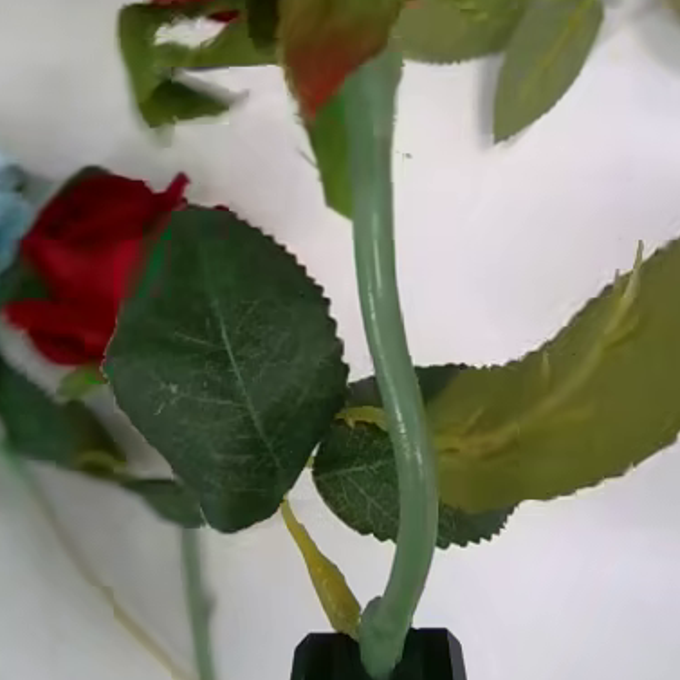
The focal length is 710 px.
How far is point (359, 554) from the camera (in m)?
0.316
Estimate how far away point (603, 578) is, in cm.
29.8
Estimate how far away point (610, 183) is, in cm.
27.6
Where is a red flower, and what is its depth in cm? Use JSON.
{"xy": [85, 251], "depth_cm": 24.9}
